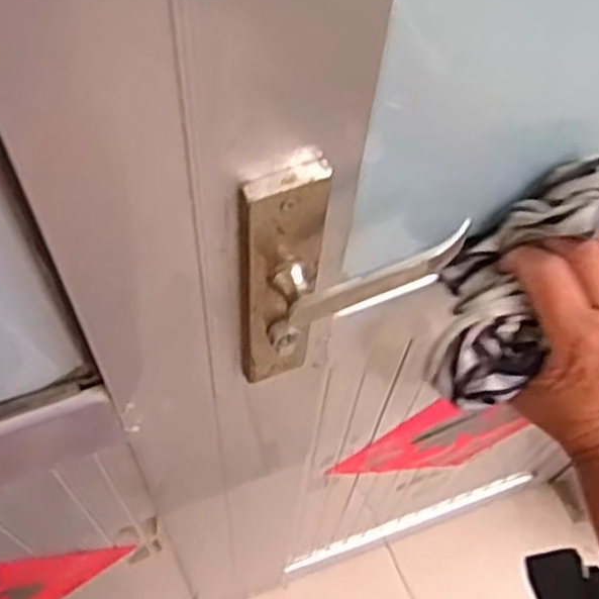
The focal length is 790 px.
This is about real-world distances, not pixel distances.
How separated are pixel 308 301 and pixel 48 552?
420mm

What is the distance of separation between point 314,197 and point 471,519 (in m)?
0.964

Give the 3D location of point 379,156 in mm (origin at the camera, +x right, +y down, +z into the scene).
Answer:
(99, -181, 1066)

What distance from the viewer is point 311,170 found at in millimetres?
320

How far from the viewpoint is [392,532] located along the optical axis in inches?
45.57

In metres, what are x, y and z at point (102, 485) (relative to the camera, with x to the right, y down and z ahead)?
(-0.141, 0.133, 0.548)

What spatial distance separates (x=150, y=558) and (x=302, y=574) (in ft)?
1.406

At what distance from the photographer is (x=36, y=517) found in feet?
1.828

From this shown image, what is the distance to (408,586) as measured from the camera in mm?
1179

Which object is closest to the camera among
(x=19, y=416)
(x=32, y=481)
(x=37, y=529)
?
(x=19, y=416)

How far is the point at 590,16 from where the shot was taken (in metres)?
0.927

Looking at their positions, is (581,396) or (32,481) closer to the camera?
(581,396)

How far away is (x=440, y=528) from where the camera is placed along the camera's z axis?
118.7cm

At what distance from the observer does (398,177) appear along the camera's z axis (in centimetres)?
105.2

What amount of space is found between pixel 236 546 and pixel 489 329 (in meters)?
0.552

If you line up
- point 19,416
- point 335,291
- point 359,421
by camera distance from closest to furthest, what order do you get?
point 335,291 → point 19,416 → point 359,421

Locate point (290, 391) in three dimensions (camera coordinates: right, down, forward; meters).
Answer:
(-0.007, 0.060, 0.516)

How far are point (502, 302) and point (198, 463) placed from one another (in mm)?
253

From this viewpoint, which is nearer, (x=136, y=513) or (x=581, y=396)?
(x=581, y=396)

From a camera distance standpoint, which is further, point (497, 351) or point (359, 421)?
point (359, 421)

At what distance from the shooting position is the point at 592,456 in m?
0.443

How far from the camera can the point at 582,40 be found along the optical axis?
3.064ft

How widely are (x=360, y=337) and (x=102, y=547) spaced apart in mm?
353
